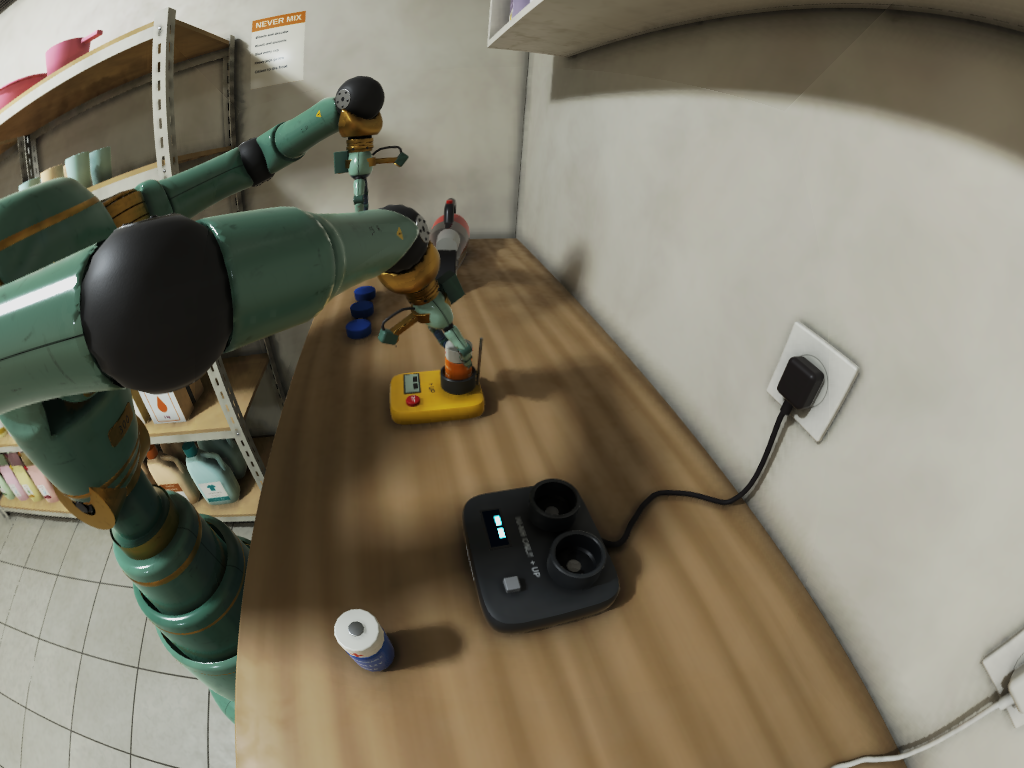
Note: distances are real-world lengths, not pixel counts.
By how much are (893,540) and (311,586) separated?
1.673 feet

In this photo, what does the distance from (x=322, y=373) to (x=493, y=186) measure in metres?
0.841

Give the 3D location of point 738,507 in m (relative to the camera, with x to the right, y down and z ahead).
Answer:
(0.260, 0.142, 0.399)

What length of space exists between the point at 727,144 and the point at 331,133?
0.519 m

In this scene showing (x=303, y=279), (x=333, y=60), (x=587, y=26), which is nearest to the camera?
(x=303, y=279)

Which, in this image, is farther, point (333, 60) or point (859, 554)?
point (333, 60)

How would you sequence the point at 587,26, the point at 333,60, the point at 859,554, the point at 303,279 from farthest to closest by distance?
the point at 333,60 → the point at 587,26 → the point at 859,554 → the point at 303,279

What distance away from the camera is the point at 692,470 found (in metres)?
0.447

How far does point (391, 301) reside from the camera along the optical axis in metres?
0.778

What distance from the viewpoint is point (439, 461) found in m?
0.440

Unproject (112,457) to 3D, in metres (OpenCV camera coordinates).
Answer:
(-0.450, 0.083, 0.290)

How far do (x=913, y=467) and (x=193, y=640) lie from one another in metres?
0.907

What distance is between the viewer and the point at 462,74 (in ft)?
2.946

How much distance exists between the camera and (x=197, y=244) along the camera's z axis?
0.130m

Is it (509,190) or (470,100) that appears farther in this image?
(509,190)

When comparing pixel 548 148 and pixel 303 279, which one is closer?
pixel 303 279

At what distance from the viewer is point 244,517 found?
1.111 metres

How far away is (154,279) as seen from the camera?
11.1 centimetres

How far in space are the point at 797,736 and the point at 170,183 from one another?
0.925 m

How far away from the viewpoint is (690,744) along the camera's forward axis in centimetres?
19.9

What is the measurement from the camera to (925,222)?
0.170 m

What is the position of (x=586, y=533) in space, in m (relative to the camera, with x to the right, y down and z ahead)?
(0.062, 0.124, 0.316)

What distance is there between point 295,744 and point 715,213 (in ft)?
2.154
